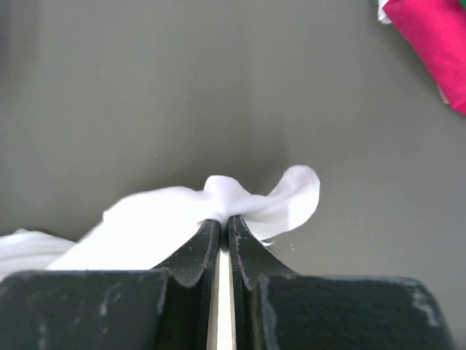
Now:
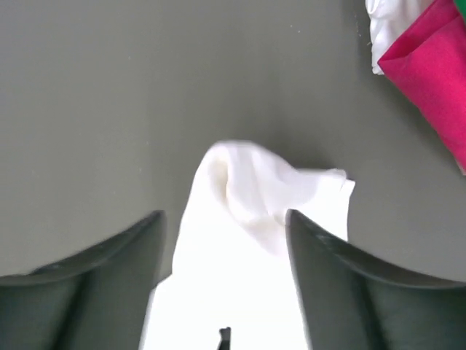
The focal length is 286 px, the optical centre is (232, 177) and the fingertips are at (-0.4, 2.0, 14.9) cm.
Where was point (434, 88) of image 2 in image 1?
[421, 21]
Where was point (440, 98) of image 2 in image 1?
[426, 29]
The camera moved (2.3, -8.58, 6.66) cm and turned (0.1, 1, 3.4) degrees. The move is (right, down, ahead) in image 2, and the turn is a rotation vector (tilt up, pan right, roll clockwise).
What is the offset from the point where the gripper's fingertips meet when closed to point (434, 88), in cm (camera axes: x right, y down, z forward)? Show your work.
Same point in image 1: (421, 21)
Lens distortion: small
Corrected for the turn = (421, 21) rotated by (-0.1, -1, -3.4) degrees = (404, 13)
Parallax in y = 13 - 88 = -75 px
Pixels from centre = 13 - 177 = -164 px
Depth = (focal length * move down - pixels from centre * move ahead) / parallax = (286 * (-8.58) - (-164) * 6.66) / (-75) = (-2453.88 - (-1092.24)) / (-75) = -1361.64 / (-75) = 18.2 cm
Right of the camera = (x - centre x) * depth / focal length = (434 - 232) * 18.2 / 286 = 12.9 cm
Down from the camera = (y - centre y) * depth / focal length = (88 - 177) * 18.2 / 286 = -5.7 cm
From the fingertips = (right, down, depth) - fingertips = (12.9, -5.7, 18.2) - (-0.4, 2.0, 14.9) = (13.3, -7.7, 3.3) cm
Between the fingers? no
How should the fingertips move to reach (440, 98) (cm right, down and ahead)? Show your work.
Same point in image 1: (426, 29)
Lens distortion: small
Corrected for the turn = (426, 29) rotated by (-0.1, -1, -3.4) degrees = (410, 20)
Parallax in y = 20 - 98 = -78 px
Pixels from centre = 20 - 177 = -157 px
Depth = (focal length * move down - pixels from centre * move ahead) / parallax = (286 * (-8.58) - (-157) * 6.66) / (-78) = (-2453.88 - (-1045.62)) / (-78) = -1408.26 / (-78) = 18.1 cm
Right of the camera: about 13.3 cm
Down from the camera: about -5.1 cm
From the fingertips = (right, down, depth) - fingertips = (13.3, -5.1, 18.1) - (-0.4, 2.0, 14.9) = (13.7, -7.1, 3.2) cm
Between the fingers? no
